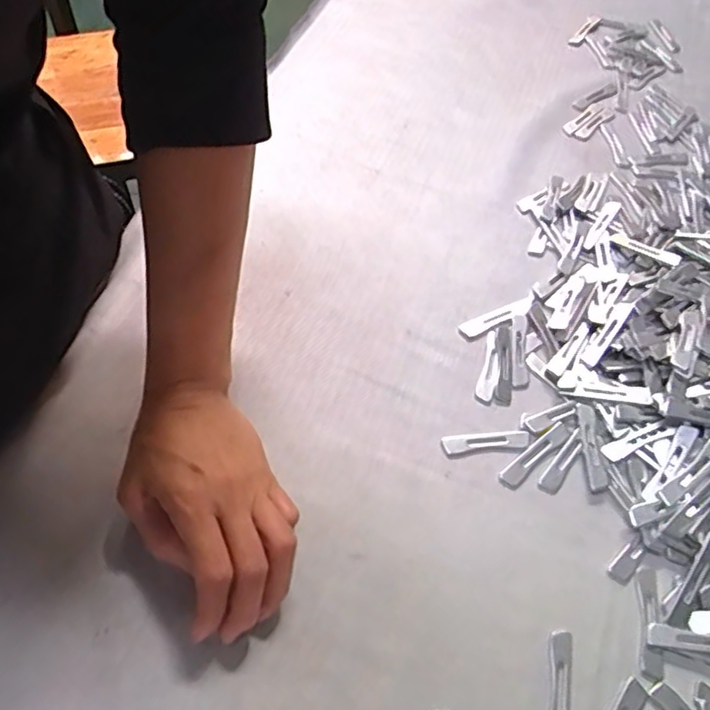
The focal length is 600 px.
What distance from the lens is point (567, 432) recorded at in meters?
0.395

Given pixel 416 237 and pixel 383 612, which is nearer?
pixel 383 612

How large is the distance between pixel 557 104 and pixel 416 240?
243 millimetres

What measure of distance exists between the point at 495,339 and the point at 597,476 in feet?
0.374

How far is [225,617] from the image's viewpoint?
0.997ft

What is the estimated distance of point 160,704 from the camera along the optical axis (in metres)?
0.301

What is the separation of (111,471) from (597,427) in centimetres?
30.8

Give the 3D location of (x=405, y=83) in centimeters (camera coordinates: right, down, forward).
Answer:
(4.9, -26.2, 58.4)

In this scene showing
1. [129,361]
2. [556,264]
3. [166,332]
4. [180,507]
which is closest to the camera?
[180,507]

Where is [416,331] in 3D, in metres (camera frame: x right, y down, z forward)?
(0.045, -0.017, 0.435)

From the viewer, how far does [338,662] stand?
0.314 m

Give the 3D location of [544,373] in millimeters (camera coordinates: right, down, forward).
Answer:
(131, 13, 419)

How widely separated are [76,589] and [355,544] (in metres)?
0.153

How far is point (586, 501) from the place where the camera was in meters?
0.374

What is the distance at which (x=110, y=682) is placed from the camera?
304 millimetres

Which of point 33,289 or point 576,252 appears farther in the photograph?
point 576,252

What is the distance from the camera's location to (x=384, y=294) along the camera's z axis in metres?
0.449

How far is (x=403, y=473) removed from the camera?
37.3 cm

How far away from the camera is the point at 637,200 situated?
0.523 metres

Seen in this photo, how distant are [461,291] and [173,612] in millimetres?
291

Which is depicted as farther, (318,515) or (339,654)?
(318,515)

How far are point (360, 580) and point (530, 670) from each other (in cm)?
10.1

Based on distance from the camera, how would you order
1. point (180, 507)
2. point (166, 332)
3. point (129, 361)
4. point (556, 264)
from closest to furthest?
point (180, 507) < point (166, 332) < point (129, 361) < point (556, 264)
